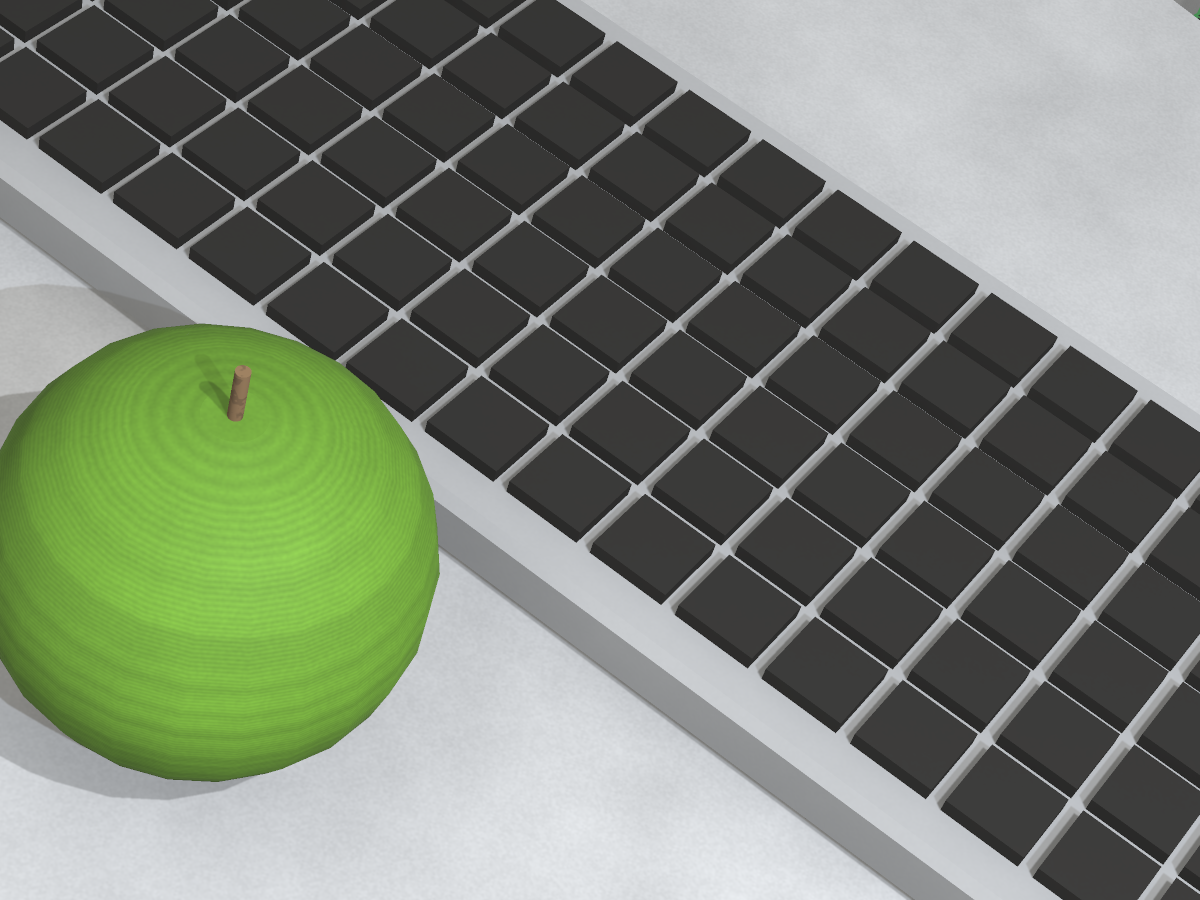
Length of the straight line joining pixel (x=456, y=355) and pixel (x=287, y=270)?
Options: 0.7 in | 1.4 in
1.4 in

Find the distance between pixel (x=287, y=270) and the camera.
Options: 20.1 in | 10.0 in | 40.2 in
20.1 in

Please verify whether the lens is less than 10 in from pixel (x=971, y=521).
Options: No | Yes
No

